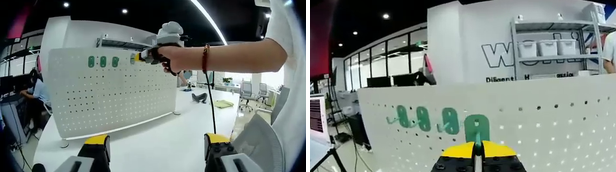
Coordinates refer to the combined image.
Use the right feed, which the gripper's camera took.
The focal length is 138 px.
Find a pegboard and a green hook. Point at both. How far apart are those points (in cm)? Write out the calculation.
Pegboard: pixel (561, 125), depth ≈ 16.4 cm
Green hook: pixel (476, 128), depth ≈ 12.8 cm
Difference in the image plane ≈ 12.2 cm
Depth difference = 16.4 - 12.8 = 3.6 cm
Straight-line distance = sqrt(difference in the image plane^2 + depth difference^2) = sqrt(12.2^2 + 3.6^2) = 12.7 cm
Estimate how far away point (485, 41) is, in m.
2.621
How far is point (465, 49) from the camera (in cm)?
271.9
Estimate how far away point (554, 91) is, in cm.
16.4
